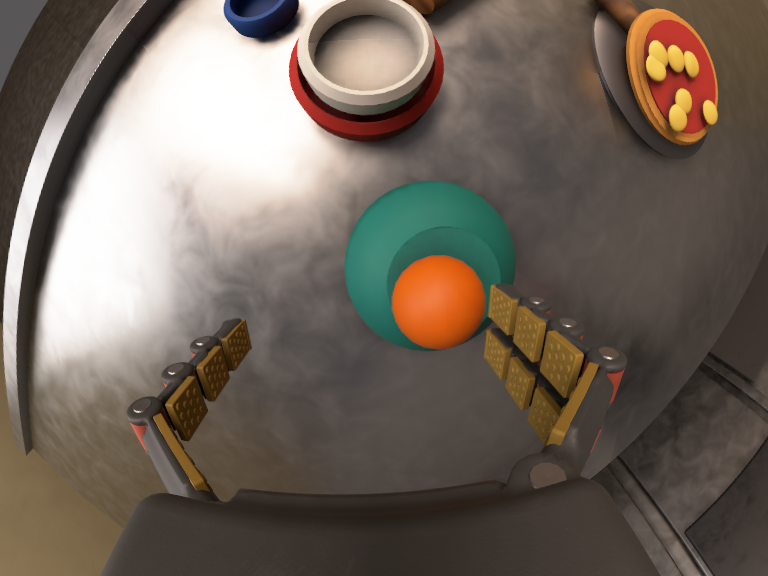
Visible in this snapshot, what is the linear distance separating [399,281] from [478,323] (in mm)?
63

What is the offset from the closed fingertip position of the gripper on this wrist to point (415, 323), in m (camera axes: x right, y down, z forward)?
(0.029, 0.001, 0.039)

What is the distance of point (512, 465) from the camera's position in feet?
1.493

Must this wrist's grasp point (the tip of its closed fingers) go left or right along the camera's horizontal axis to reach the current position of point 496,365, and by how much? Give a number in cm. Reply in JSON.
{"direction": "right", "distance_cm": 6.8}

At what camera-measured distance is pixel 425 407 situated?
0.400 meters

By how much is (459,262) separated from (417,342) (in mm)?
63

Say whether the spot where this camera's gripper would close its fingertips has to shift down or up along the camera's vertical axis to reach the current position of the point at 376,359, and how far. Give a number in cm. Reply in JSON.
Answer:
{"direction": "down", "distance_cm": 6.4}

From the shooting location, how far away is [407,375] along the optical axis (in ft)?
1.256

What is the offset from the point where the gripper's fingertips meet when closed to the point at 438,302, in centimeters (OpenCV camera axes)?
(4.3, -1.3, 3.1)

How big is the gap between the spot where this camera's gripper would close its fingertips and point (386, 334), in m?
0.152

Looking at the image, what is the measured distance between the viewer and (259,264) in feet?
1.088

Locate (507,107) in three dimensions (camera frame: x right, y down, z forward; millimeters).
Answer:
(135, -198, 290)

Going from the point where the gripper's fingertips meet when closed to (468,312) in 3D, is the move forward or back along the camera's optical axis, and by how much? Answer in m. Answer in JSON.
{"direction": "forward", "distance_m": 0.034}

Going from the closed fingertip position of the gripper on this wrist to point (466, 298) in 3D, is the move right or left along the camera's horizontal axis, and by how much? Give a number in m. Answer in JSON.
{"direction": "right", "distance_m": 0.062}

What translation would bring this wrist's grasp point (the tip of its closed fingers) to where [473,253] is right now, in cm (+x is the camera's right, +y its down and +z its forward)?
(8.4, -5.1, 9.0)

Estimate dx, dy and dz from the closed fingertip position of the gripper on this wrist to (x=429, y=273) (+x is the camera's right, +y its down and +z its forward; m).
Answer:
(0.039, -0.031, 0.039)

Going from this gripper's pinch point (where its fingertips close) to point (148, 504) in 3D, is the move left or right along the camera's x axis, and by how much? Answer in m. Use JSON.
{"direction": "left", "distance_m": 0.033}

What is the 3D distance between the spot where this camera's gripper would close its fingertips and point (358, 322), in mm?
192

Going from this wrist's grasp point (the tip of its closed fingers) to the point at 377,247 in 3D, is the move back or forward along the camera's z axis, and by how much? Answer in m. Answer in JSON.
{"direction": "forward", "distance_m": 0.110}
